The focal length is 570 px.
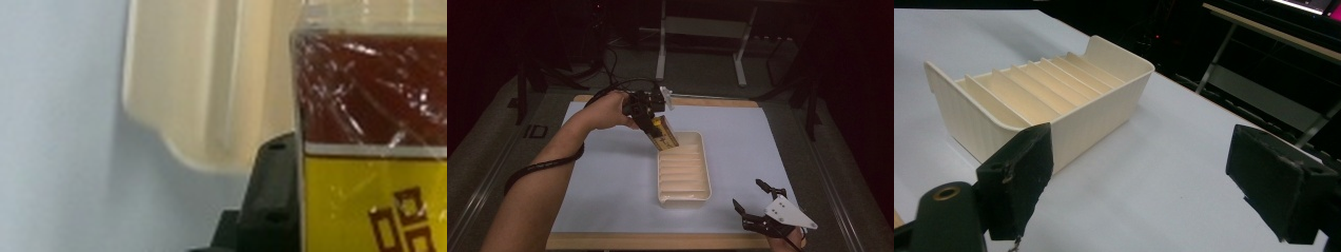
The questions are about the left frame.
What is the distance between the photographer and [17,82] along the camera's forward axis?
361 millimetres

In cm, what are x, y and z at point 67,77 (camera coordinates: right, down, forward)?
(-8.8, -2.7, 35.4)

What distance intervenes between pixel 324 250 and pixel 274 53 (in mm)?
221

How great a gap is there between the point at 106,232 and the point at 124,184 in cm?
2.9

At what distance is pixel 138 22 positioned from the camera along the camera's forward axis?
248 mm

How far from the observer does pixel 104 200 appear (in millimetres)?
341

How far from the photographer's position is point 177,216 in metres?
0.330

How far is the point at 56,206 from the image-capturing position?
34.8 cm

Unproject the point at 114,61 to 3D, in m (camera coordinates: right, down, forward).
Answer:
(-0.061, -0.037, 0.349)

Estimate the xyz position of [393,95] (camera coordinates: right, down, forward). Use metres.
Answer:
(0.019, -0.003, 0.063)

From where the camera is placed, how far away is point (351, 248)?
6.8 centimetres

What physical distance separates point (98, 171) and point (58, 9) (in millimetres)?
99

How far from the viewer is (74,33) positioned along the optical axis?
0.356 meters

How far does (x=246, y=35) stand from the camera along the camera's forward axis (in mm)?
276

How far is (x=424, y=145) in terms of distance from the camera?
0.063 metres
